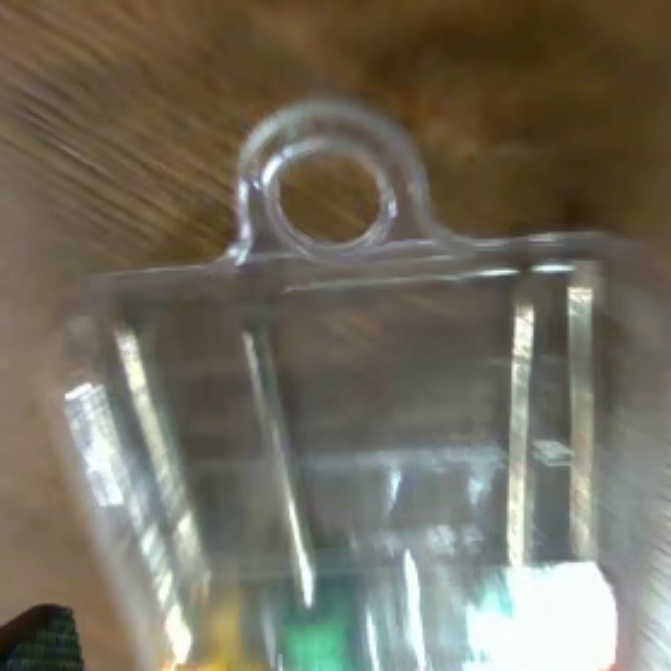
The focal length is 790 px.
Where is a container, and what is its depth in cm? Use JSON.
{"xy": [358, 409], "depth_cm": 11.2}
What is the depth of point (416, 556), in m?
0.123
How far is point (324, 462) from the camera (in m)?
0.116
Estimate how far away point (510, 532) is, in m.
0.120
